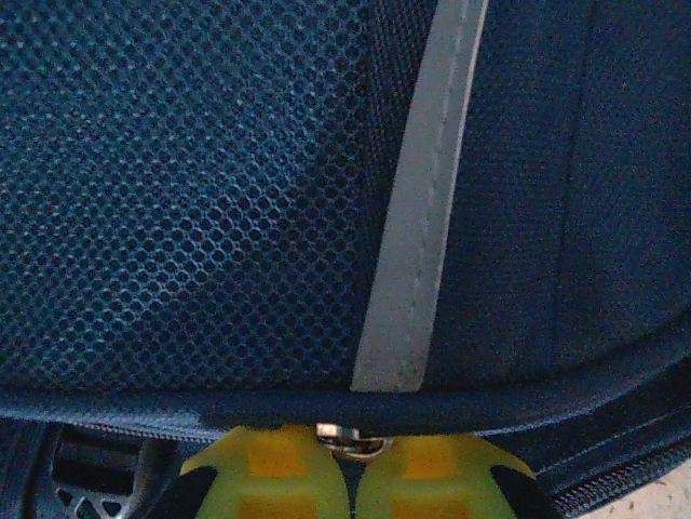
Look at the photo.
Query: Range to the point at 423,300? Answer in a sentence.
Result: I'd say 7.6cm.
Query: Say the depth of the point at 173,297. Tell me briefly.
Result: Maybe 8.4cm.
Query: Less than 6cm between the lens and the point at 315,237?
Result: no
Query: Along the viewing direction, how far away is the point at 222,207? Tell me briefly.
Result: Roughly 8.2cm from the viewpoint.
